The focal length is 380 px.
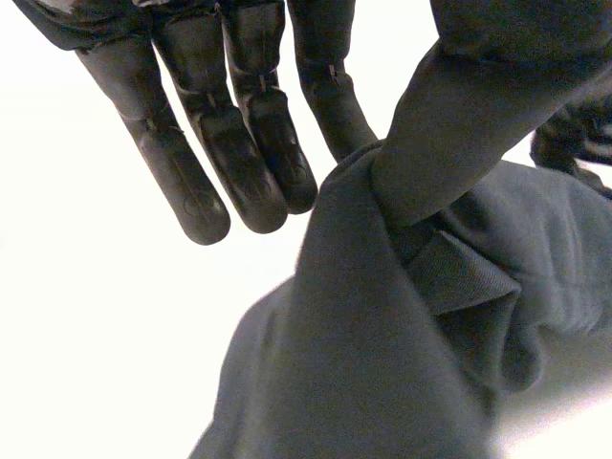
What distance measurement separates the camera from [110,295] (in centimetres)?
54.7

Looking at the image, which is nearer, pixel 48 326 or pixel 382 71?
pixel 48 326

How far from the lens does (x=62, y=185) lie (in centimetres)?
51.3

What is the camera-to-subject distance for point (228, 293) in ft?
2.043

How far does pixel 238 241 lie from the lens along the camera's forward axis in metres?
0.626

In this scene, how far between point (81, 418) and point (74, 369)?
0.323 ft

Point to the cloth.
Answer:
[382, 363]

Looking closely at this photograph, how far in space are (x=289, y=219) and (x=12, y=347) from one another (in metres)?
0.436

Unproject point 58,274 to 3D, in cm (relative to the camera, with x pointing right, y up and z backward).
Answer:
(-34.5, -5.9, -51.7)

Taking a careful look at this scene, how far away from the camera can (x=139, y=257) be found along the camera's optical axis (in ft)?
1.840

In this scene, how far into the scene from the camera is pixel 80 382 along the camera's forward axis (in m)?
0.537

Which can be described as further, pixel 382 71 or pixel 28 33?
pixel 382 71

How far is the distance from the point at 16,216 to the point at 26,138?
0.105 metres

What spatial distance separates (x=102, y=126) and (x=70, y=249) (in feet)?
0.586

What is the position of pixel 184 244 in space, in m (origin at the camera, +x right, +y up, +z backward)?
(-0.192, -0.018, -0.588)

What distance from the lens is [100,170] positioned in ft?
1.745

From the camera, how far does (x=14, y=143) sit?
1.598 ft
